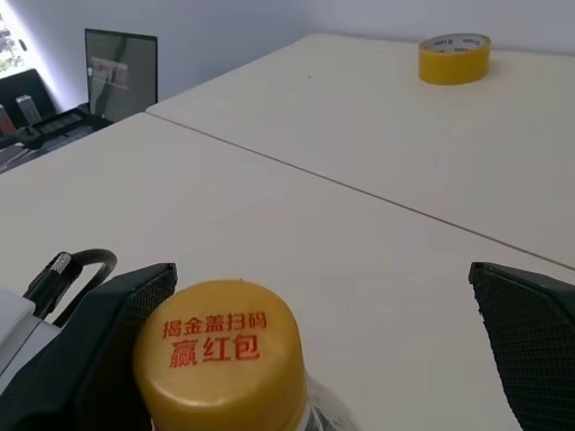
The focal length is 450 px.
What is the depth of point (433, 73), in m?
0.545
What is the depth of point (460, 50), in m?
0.524
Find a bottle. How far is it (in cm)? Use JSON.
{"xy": [247, 430], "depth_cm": 6.8}
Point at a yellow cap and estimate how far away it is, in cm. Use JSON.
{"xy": [218, 363], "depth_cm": 7.0}
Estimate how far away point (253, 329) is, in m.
0.076
